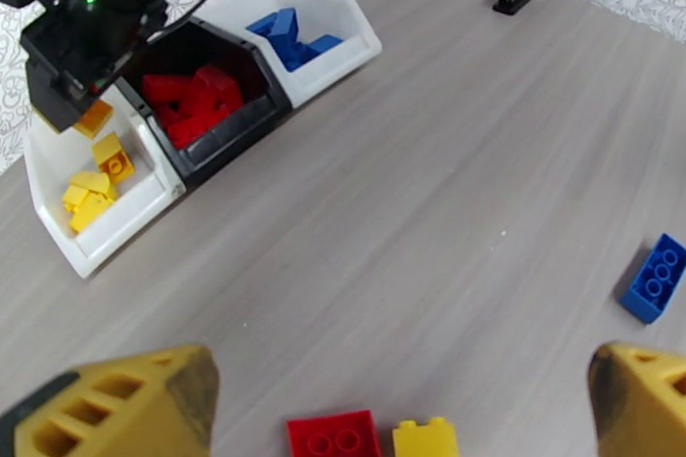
(1) After a 90-degree counterclockwise rotation of the image, is the red brick at column 334, row 440 positioned below or above the blue brick at column 655, row 278?
Solution: below
(2) If you nudge a selection box from the blue brick at column 655, row 278 to the red brick at column 334, row 440 on this image using arrow keys, do you press right or left?
Solution: left
(3) Suppose the photo is turned upside down. Does the blue brick at column 655, row 278 end up nearer the bottom than the red brick at column 334, row 440?
Solution: yes
